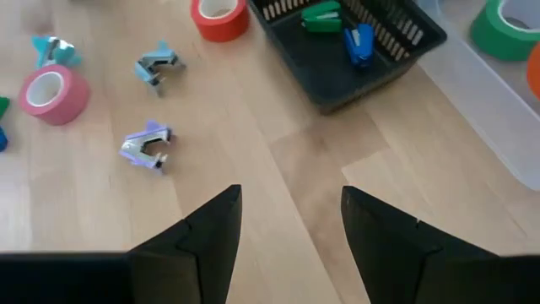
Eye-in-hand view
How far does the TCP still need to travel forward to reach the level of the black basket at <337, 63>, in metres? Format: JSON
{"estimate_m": 0.189}
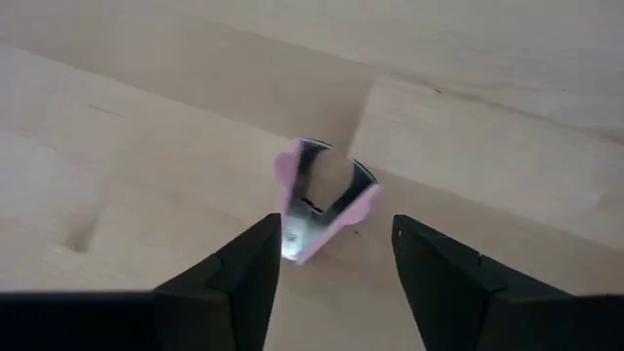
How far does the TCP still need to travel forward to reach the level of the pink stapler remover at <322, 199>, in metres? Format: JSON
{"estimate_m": 0.036}
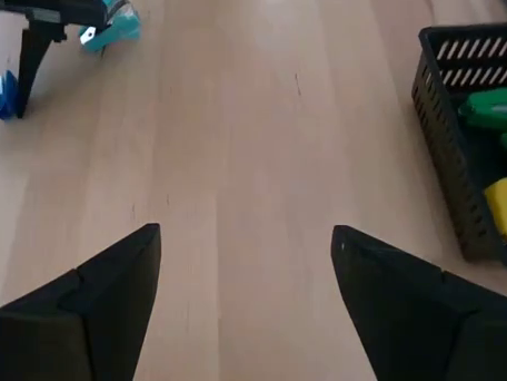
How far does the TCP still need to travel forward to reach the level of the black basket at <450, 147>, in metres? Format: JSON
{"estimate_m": 0.108}
